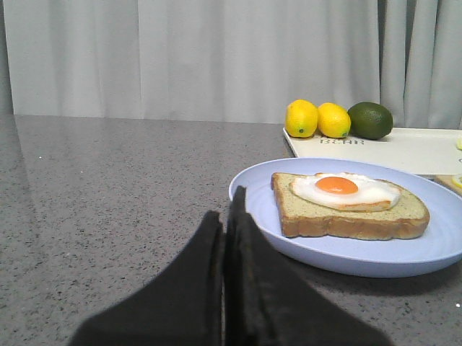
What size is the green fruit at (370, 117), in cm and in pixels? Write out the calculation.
True size: about 6.7 cm
Edges: (370, 102), (370, 138)
Size in pixels = 138 - 102 = 36 px
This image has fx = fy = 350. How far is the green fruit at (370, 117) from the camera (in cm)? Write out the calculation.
Distance = focal length * true size / size in pixels = 350 * 6.7 / 36 = 65.1 cm
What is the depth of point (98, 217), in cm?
35.5
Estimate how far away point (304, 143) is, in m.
0.627
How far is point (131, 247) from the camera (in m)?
0.305
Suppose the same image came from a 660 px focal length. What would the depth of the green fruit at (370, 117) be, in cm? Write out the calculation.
Distance = focal length * true size / size in pixels = 660 * 6.7 / 36 = 122.8 cm
